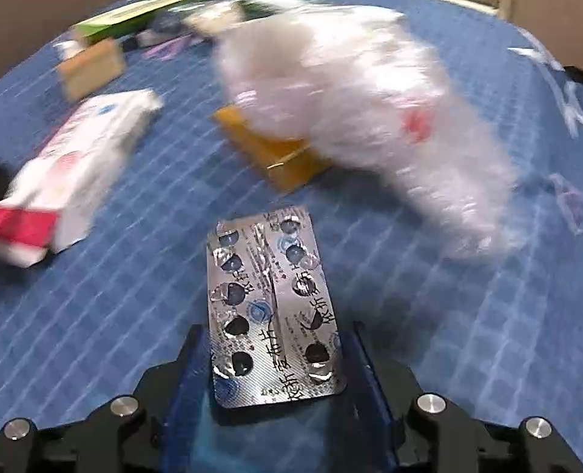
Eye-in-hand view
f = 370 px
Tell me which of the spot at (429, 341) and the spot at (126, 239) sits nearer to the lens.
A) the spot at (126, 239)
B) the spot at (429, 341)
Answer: B) the spot at (429, 341)
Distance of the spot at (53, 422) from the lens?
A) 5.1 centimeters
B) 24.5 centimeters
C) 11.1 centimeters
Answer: C) 11.1 centimeters
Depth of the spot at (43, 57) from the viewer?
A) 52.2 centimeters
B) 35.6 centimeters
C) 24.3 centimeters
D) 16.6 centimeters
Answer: B) 35.6 centimeters
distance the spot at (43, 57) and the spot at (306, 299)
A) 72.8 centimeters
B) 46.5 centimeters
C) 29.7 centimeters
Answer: B) 46.5 centimeters
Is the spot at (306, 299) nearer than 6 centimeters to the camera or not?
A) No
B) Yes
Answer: A) No
